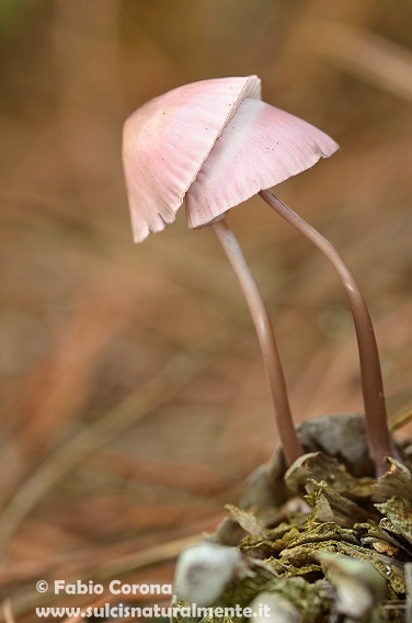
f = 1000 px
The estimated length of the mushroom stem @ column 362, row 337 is 3 cm.
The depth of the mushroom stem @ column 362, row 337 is 11 cm.
